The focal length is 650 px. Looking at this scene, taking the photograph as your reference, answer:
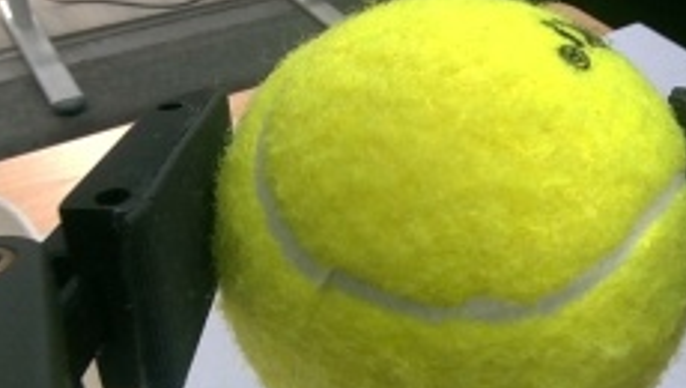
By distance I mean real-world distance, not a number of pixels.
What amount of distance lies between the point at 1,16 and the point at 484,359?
6.715 feet

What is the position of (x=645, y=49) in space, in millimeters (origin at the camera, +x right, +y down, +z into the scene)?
(302, -144, 616)

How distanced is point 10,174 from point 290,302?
0.43 m

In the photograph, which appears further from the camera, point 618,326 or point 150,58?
point 150,58

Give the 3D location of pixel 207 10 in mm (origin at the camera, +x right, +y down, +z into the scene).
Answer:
(-399, -547, 1968)

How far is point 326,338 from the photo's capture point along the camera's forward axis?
0.07 metres

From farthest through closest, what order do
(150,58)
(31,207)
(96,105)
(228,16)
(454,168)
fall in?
(228,16) → (150,58) → (96,105) → (31,207) → (454,168)

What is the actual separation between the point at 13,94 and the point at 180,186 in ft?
5.51

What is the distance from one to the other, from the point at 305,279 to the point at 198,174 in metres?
0.03

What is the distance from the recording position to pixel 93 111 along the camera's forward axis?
5.095ft

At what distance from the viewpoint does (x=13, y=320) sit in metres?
0.07

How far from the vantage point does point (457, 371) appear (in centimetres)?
6.1

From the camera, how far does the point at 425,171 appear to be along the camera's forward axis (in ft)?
0.20

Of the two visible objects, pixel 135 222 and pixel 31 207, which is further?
pixel 31 207

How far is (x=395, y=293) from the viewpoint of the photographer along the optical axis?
0.199 feet

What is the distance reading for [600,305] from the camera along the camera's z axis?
2.36 inches

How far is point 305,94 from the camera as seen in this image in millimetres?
68

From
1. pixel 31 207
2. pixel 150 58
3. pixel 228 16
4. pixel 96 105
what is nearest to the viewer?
pixel 31 207

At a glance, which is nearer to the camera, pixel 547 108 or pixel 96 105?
pixel 547 108

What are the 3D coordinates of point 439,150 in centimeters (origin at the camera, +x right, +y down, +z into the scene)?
(0.9, -0.4, 6.0)

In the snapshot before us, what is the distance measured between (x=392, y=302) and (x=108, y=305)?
0.120 feet

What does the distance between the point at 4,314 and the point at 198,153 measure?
0.03 m

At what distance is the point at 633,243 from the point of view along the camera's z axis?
0.199 ft
